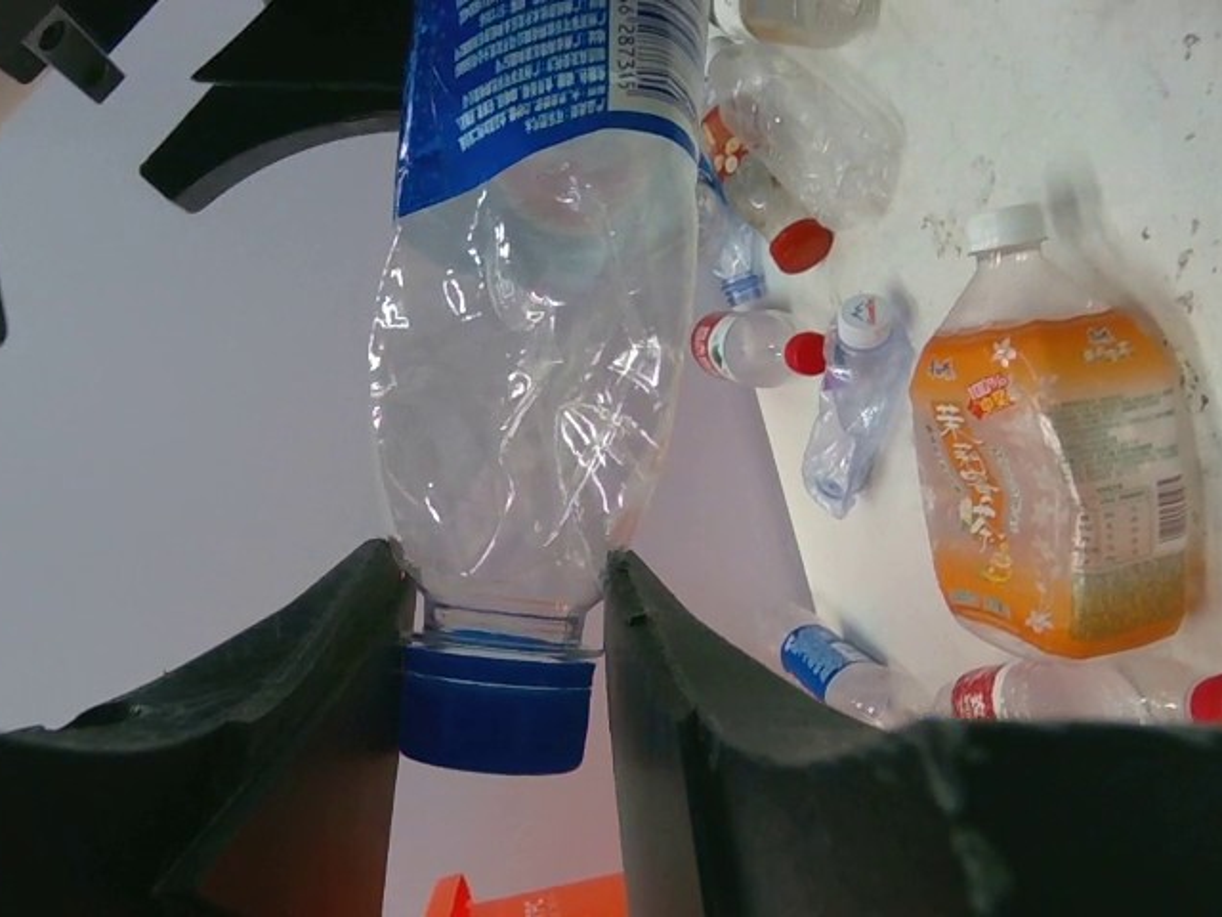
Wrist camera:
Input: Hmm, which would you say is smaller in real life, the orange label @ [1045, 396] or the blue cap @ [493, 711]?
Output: The blue cap
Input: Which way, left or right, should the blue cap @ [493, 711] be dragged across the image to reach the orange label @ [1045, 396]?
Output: Right
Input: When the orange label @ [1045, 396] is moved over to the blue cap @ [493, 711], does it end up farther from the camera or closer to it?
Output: Closer
